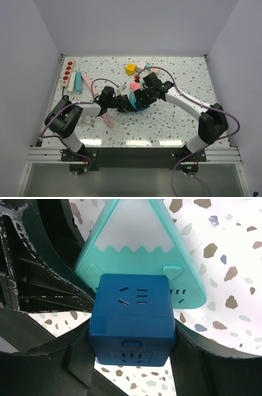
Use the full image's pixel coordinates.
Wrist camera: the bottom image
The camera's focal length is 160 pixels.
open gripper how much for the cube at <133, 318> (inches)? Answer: About 2.2 in across.
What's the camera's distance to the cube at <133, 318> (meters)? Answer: About 0.110 m.
